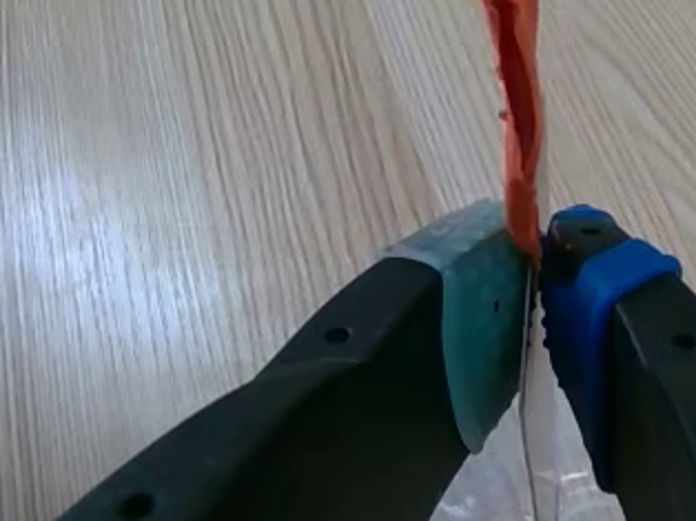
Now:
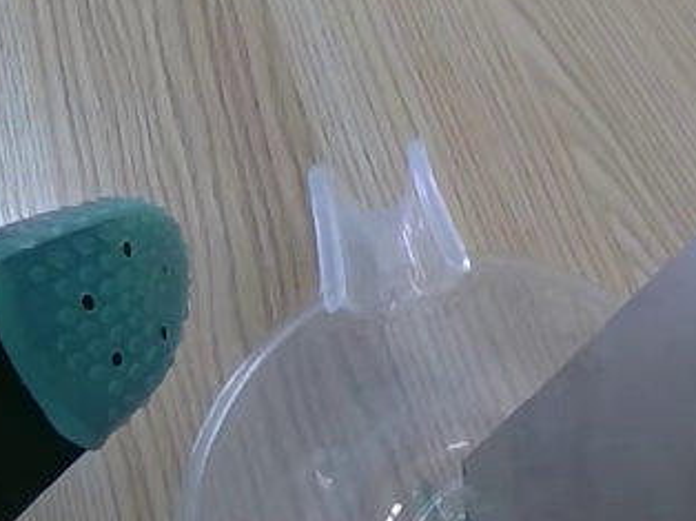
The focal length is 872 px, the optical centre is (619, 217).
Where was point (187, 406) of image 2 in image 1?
hidden
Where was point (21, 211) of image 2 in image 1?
[185, 268]
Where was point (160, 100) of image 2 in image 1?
[298, 162]
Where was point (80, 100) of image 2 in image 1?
[230, 165]
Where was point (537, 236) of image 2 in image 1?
hidden
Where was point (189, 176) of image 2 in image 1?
[324, 230]
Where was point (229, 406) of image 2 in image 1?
hidden
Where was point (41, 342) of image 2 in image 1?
on the gripper
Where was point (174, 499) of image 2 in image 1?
out of view
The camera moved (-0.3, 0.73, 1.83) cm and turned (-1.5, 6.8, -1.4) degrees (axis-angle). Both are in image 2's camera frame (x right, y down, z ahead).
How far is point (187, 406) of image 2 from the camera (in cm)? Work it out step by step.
Match in image 1: hidden, so can't triangulate
Depth ≈ 24.8 cm
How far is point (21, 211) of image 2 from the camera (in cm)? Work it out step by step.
Match in image 1: (185, 268)
Lens distortion: too large to triangulate
Depth ≈ 27.2 cm
